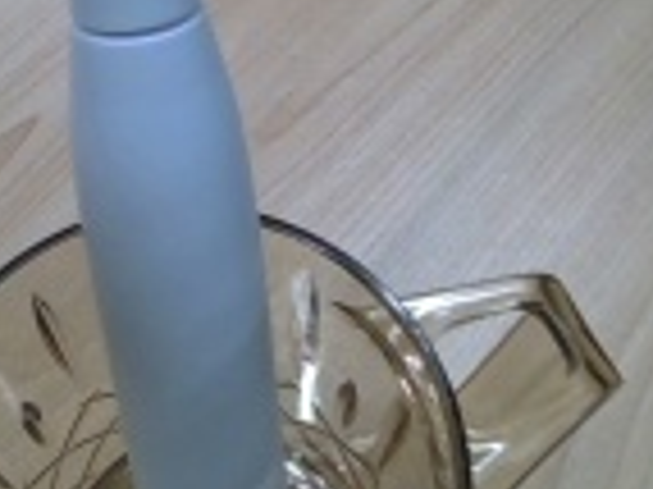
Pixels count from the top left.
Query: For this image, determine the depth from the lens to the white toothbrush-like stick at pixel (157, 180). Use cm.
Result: 11.4 cm.
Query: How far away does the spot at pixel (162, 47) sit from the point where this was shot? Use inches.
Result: 4.3 in.
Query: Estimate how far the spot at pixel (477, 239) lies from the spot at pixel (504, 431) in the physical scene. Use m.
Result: 0.108 m.
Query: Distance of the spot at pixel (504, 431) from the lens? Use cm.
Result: 15.9 cm.
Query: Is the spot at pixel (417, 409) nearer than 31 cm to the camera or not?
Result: Yes.
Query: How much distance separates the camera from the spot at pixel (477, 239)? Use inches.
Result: 10.3 in.
